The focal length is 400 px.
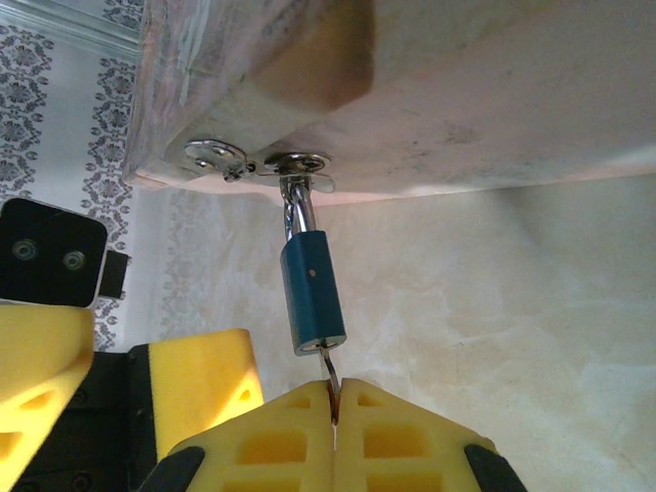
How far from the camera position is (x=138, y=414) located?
0.506 ft

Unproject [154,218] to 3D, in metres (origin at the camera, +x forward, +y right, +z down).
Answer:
(0.682, -0.295, -0.053)

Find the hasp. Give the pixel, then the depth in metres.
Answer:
(297, 162), 0.092 metres

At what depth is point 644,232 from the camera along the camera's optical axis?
8.4 centimetres

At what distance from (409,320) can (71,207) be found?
2.122ft

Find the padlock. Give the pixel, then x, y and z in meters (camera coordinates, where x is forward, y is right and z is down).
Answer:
(313,292), at (0.086, -0.003, 0.009)

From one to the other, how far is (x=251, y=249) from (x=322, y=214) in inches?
3.57

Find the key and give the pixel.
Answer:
[329,370]

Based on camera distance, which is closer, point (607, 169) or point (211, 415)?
point (607, 169)

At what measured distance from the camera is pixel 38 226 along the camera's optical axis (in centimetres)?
16.4

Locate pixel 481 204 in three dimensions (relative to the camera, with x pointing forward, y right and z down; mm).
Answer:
(120, 46, -14)

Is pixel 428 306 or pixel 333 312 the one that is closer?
pixel 333 312

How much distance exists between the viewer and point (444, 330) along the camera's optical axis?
4.98 inches

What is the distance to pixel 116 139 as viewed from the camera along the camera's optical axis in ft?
2.166

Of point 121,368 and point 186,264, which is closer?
point 121,368

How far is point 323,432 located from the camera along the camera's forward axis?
0.068 metres

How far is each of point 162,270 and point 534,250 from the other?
1.697 feet

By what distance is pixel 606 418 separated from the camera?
86 mm

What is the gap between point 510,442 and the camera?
0.104 metres

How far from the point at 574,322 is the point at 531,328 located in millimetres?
11
